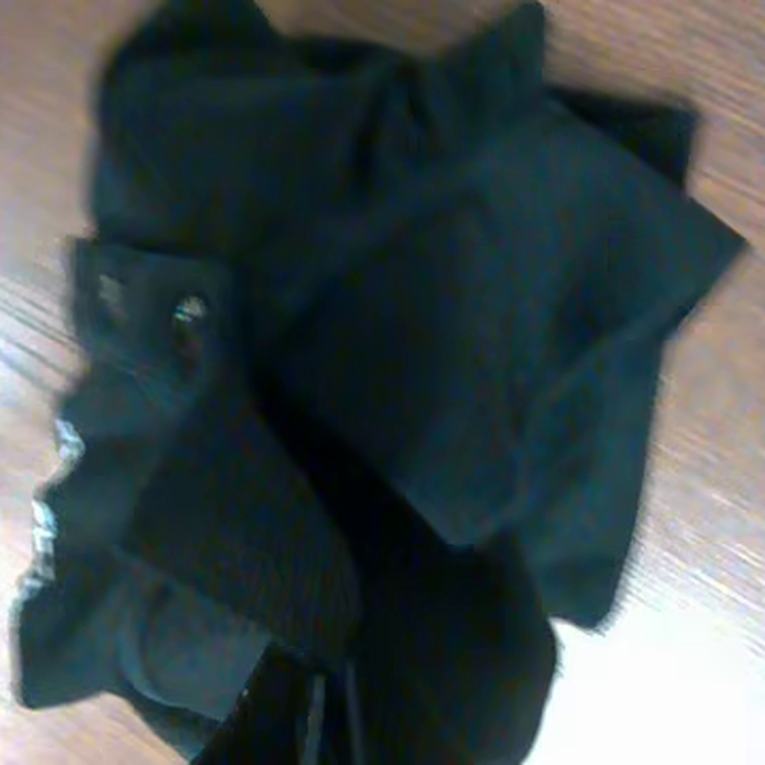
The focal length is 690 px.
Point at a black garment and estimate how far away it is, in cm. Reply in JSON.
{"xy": [402, 258], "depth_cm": 23.6}
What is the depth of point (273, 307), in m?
0.25
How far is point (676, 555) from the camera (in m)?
0.23
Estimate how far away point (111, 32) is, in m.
0.27
